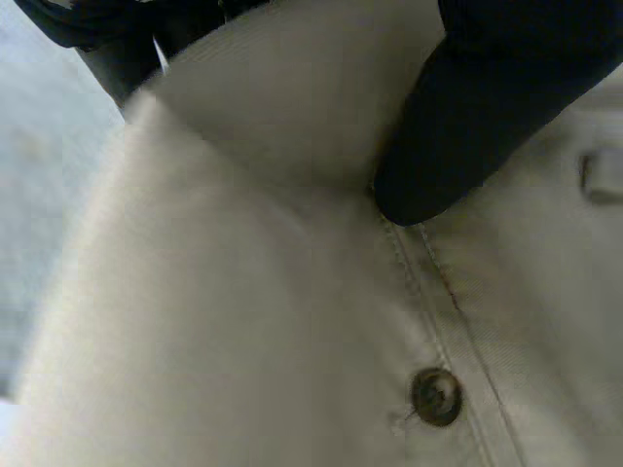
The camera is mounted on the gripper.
### What is the distance between the camera and the spot at [69, 99]?
approx. 0.502 m

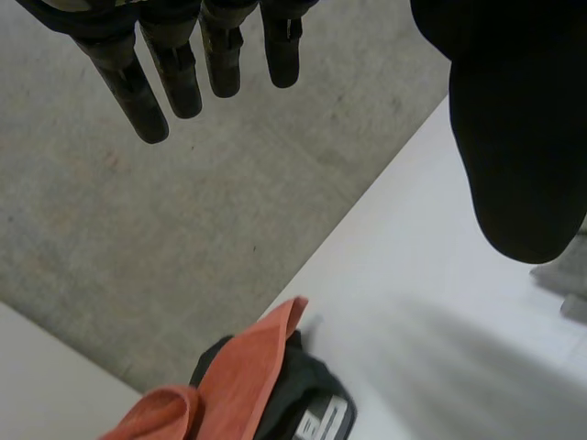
### What is the distance between the camera and the spot at [437, 92]?
approx. 0.770 m

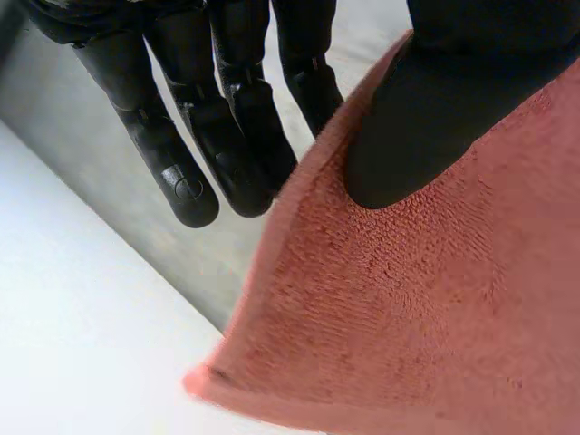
### What is the distance between the camera and the spot at [143, 375]?
approx. 0.528 m

